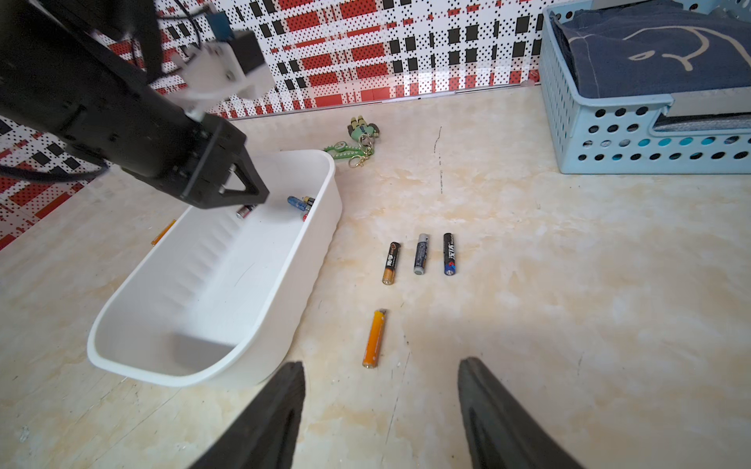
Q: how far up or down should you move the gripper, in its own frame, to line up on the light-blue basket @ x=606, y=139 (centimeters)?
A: up 4.9
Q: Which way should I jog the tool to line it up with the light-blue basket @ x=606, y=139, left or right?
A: right
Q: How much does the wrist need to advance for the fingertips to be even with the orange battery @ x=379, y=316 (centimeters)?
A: 11.3
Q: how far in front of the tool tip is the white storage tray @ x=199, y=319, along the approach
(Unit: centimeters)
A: 14.4
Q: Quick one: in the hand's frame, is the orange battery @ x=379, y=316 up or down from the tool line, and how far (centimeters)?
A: down 7.8
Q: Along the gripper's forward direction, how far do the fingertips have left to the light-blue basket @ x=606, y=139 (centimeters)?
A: 20.3
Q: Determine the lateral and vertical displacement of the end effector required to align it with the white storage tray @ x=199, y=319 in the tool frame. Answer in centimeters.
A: left 19.0, down 11.4
